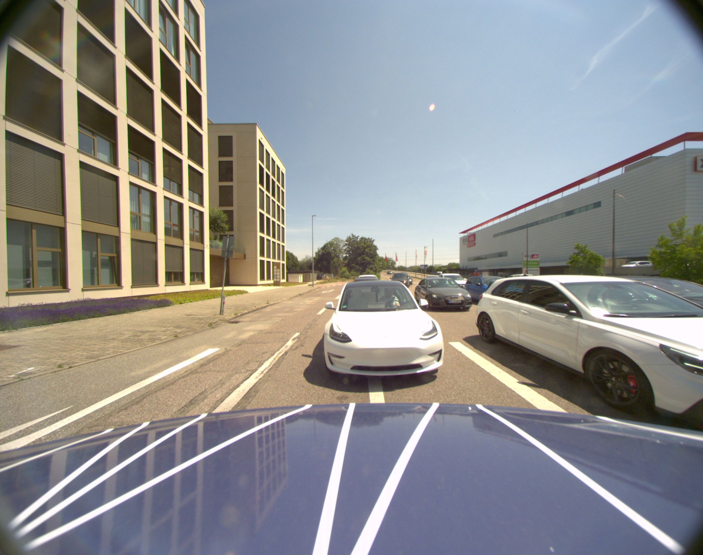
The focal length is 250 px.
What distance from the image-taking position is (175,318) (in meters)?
10.4

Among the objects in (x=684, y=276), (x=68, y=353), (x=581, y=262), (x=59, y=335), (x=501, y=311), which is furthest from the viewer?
(x=581, y=262)

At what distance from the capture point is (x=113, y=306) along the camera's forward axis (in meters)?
12.2

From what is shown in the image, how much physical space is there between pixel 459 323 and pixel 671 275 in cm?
3542

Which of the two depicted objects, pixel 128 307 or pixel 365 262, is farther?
pixel 365 262

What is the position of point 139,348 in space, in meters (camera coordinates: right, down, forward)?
(-5.59, 1.79, 6.48)

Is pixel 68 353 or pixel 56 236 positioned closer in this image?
pixel 68 353

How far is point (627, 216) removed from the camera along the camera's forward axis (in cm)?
6135

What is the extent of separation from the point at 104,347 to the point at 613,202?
97.3 metres

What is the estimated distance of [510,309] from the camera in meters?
4.55

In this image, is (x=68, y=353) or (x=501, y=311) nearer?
(x=501, y=311)

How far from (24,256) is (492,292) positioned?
18.3m

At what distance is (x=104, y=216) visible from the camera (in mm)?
13866

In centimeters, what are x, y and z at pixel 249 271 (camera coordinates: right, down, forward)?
(-1466, -129, 3519)

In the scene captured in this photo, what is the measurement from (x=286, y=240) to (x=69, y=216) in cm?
3747

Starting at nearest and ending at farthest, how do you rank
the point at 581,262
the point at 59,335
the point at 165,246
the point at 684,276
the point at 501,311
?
the point at 501,311, the point at 59,335, the point at 165,246, the point at 684,276, the point at 581,262

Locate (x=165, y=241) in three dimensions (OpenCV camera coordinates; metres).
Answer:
(-13.79, -2.82, 18.13)

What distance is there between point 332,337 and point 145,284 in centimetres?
1867

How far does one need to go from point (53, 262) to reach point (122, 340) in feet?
32.0

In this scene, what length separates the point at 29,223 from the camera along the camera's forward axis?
34.9 feet

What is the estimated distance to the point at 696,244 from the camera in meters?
25.8

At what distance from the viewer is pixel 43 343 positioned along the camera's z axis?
6.57 metres

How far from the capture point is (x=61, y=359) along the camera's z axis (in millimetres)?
5502
